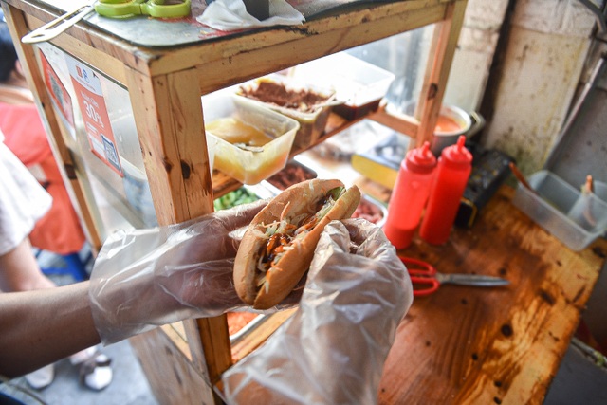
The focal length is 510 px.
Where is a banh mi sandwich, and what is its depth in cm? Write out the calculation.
Position in the image: (287, 239)
Edges: (240, 297), (336, 180)
Apparent size = sqrt((336 - 240)^2 + (297 - 180)^2) = 151 px
Actual size ≈ 15.4 cm
Distance = focal length * actual size / apparent size = 510 * 15.4 / 151 = 52.0 cm
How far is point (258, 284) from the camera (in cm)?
50.0
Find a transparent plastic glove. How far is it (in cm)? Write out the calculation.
Position in the image: (167, 274)
Edges: (93, 312), (266, 202)
Apparent size = sqrt((266 - 93)^2 + (312 - 202)^2) = 205 px
Actual size ≈ 22.2 cm
Distance = focal length * actual size / apparent size = 510 * 22.2 / 205 = 55.2 cm
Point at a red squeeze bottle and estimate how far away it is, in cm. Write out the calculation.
Position in the image: (446, 193)
Edges: (431, 243), (464, 136)
Apparent size = sqrt((464 - 431)^2 + (243 - 136)^2) = 112 px
Actual size ≈ 18.5 cm
Distance = focal length * actual size / apparent size = 510 * 18.5 / 112 = 84.2 cm
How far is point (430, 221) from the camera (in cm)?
87.3
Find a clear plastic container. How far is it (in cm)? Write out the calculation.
Position in the image: (348, 82)
Edges: (297, 65), (384, 95)
Apparent size = sqrt((384 - 297)^2 + (95 - 65)^2) = 92 px
Actual size ≈ 15.3 cm
Distance = focal length * actual size / apparent size = 510 * 15.3 / 92 = 84.8 cm
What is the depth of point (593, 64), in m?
0.88
